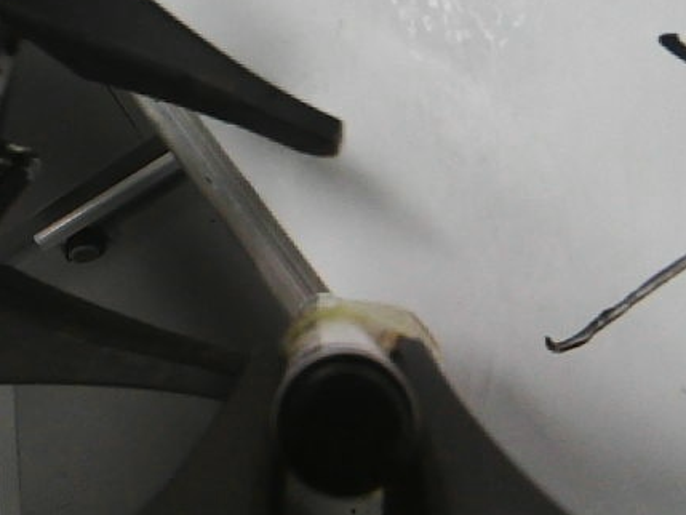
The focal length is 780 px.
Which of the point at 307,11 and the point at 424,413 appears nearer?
the point at 424,413

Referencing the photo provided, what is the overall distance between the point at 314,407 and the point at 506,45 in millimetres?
164

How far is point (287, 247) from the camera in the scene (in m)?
0.285

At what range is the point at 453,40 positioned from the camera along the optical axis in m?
0.237

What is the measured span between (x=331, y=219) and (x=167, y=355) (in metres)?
0.106

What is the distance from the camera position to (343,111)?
0.265m

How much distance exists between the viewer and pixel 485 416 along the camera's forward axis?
236 mm

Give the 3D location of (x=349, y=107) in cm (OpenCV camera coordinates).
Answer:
(0.2, -5.1, 26.3)

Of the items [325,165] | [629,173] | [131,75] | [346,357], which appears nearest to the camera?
[346,357]

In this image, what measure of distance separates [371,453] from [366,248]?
17.2 cm

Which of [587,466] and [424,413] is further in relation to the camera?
[587,466]

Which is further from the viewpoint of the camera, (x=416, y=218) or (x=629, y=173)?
(x=416, y=218)

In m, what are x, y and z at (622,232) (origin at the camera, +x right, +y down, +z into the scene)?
(0.073, -0.007, 0.206)

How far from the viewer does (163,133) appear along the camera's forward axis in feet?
1.080

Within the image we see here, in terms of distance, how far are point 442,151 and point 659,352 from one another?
85mm

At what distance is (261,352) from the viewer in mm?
111

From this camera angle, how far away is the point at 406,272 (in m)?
0.254

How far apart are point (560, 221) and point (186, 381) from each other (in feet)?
0.358

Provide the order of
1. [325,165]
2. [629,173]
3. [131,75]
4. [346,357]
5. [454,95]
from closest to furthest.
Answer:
1. [346,357]
2. [131,75]
3. [629,173]
4. [454,95]
5. [325,165]

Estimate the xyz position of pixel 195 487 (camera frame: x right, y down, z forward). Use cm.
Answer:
(-1.4, 2.2, 7.8)

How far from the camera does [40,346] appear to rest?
16.6 cm

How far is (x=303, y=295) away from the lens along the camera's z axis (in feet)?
0.911

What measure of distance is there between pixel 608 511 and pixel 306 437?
0.151 m
